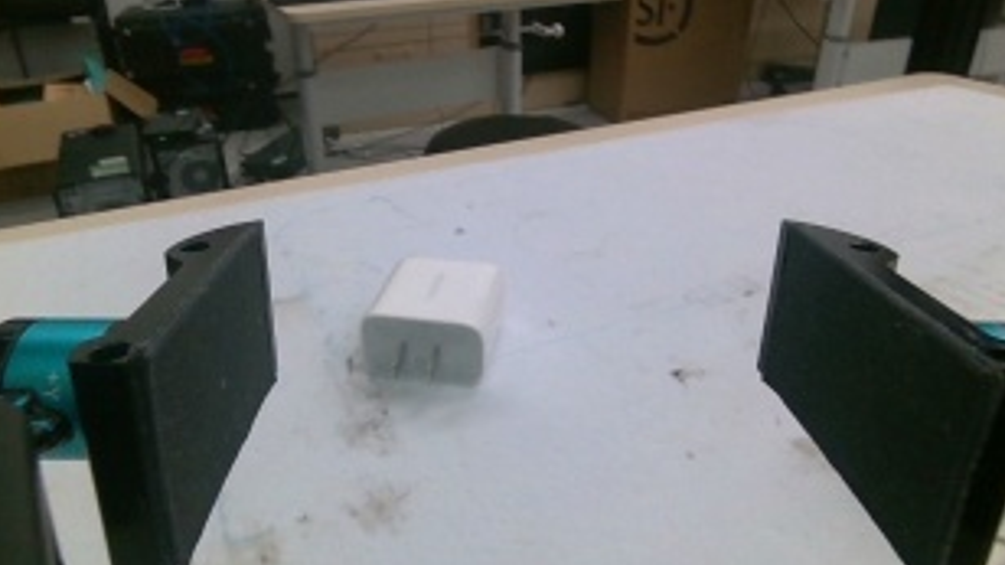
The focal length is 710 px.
narrower than 0.096 m, the charger? (Y/N) Y
For this image, determine the depth of the charger. 0.259 m
